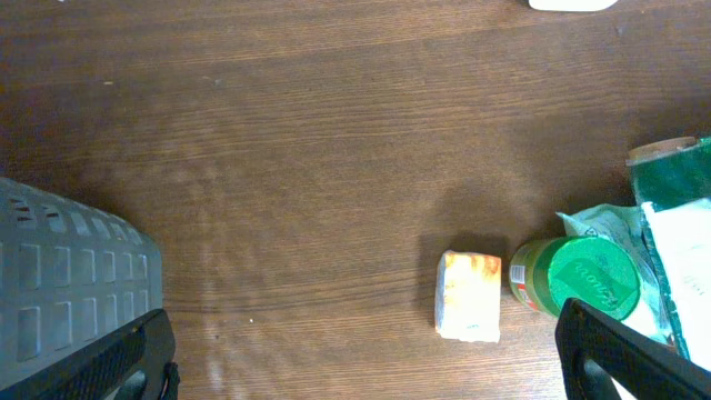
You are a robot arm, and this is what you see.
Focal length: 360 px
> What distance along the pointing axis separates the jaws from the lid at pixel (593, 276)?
Approximately 0.141 meters.
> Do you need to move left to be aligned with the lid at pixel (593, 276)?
No.
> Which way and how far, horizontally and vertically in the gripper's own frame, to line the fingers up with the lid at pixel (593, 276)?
Right by 0.174 meters and down by 0.093 meters.
